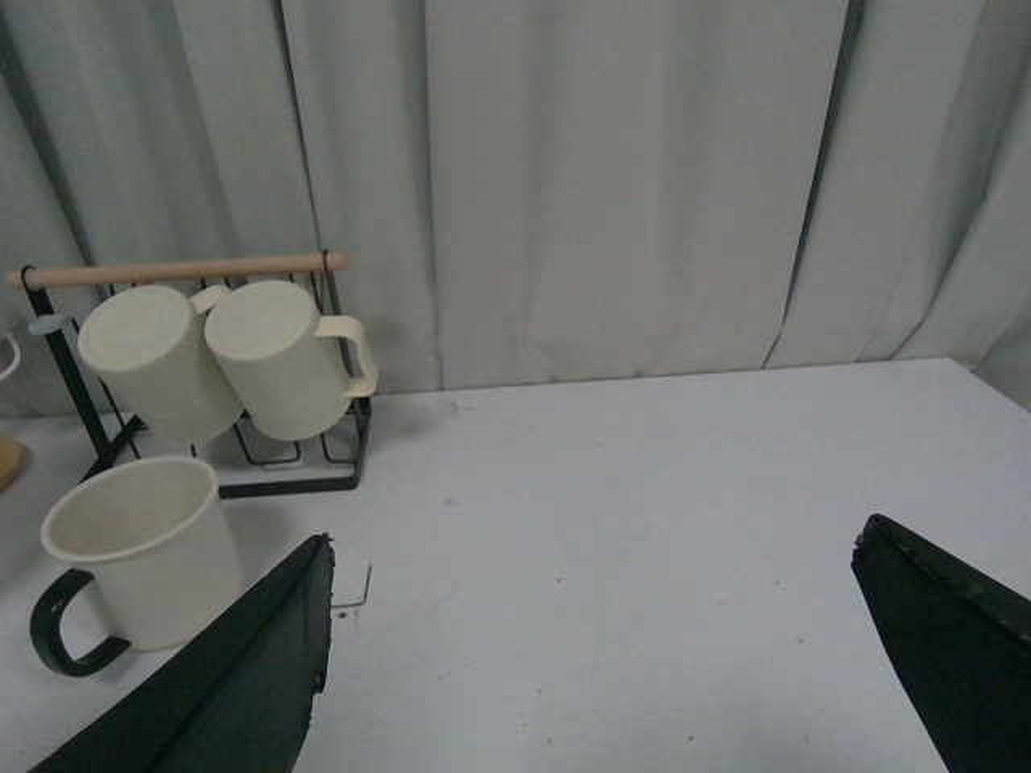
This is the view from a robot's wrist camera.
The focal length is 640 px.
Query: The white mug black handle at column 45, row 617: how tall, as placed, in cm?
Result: 7.8 centimeters.
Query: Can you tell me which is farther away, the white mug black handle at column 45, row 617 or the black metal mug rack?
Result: The black metal mug rack.
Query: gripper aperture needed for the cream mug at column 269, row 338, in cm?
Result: 9.4 centimeters.
